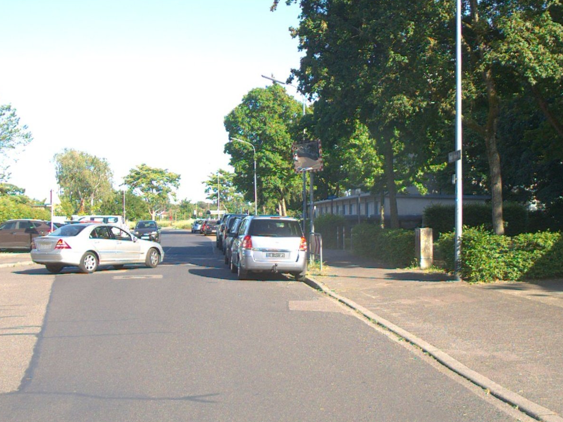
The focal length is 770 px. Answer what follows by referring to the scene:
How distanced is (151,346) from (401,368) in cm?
283

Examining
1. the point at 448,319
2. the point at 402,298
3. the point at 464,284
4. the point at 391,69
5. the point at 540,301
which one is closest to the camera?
the point at 448,319

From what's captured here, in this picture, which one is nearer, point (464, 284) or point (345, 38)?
point (464, 284)

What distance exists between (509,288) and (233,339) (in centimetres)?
658

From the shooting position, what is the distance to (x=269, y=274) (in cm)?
1925

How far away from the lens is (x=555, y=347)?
8527 mm

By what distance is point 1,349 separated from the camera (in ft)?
27.4

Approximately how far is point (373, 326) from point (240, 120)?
66.6 m

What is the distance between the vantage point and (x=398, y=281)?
1626 cm

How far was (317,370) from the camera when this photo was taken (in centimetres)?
723

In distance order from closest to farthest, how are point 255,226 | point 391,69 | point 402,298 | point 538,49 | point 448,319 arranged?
point 448,319 < point 402,298 < point 538,49 < point 255,226 < point 391,69

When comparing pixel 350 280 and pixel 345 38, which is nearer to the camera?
pixel 350 280

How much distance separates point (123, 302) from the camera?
41.9 ft

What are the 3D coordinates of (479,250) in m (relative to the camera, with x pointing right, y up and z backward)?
(4.25, -0.80, -16.63)

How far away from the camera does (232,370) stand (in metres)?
7.23

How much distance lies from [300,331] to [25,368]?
3.59m

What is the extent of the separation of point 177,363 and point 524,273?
34.8 ft

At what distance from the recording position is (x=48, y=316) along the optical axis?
36.8 feet

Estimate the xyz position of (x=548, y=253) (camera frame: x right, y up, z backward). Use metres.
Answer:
(5.79, -0.88, -16.83)

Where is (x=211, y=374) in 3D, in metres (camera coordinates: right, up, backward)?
(-0.65, -1.44, -7.08)

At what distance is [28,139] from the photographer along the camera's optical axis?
4566cm

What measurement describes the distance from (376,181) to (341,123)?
13142 mm
